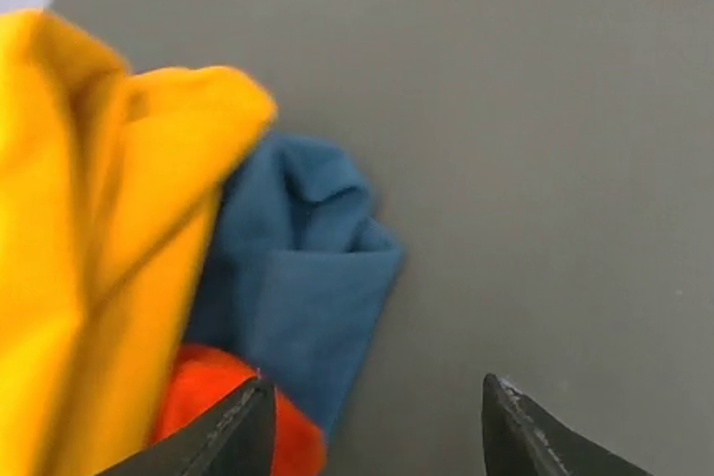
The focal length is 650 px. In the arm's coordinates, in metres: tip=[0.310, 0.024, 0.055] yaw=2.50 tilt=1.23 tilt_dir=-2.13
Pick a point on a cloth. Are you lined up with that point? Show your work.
Cloth: at (24, 190)
Spot straight below the gripper: (409, 422)
Error right in the picture ≈ -0.063 m
Error up in the picture ≈ 0.036 m
Picture right, in the arm's axes = (cos(yaw), sin(yaw)) = (cos(2.50), sin(2.50)) = (-0.801, 0.598)
Picture up, in the arm's axes = (-sin(yaw), cos(yaw)) = (-0.598, -0.801)
Move = error right · picture right + error up · picture up = -0.063 · (-0.801, 0.598) + 0.036 · (-0.598, -0.801) = (0.029, -0.067) m
Goal = tip + move = (0.310, 0.024) + (0.029, -0.067) = (0.339, -0.043) m
Distance to move = √(0.029² + (-0.067)²) = 0.073 m
Lined up (within 0.02 m)? 0.073 ≥ 0.02, so no
